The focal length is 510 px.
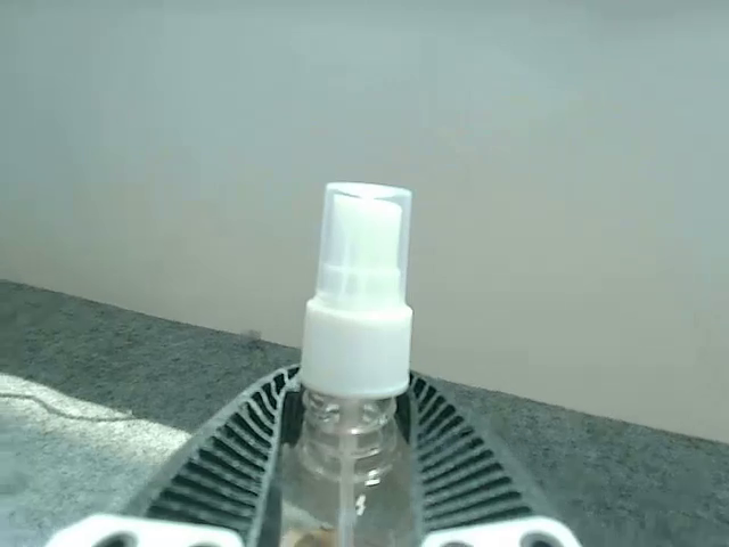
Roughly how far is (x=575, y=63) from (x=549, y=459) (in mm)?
183

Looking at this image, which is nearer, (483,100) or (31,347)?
(483,100)

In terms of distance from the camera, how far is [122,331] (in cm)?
34.5

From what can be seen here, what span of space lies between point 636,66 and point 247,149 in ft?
0.66

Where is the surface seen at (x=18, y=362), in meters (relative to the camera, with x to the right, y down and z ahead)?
(-0.215, 0.053, 0.308)

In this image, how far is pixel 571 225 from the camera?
25.2 centimetres

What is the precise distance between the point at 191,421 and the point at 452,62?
0.725 ft

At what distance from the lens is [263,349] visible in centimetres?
33.2

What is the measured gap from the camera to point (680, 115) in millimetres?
220

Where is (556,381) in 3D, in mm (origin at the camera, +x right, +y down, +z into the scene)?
(98, 59, 283)

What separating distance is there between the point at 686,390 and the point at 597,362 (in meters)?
0.04

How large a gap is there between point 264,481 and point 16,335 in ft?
1.08

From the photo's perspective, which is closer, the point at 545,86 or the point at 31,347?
the point at 545,86

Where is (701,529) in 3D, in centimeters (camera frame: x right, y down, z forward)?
(13.5, 10.6, 21.3)

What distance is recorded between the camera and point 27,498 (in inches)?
8.51

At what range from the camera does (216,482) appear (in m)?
0.09

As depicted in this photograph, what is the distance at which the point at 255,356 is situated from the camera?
32.4cm

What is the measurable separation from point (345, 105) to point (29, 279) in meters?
0.31

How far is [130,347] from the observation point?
12.94 inches

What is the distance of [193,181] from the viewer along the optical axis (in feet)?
1.05

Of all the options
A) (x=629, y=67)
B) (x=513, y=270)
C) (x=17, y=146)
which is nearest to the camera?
(x=629, y=67)

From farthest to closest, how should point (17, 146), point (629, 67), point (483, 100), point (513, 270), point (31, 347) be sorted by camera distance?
1. point (17, 146)
2. point (31, 347)
3. point (513, 270)
4. point (483, 100)
5. point (629, 67)

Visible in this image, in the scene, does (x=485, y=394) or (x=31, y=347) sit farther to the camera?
(x=31, y=347)
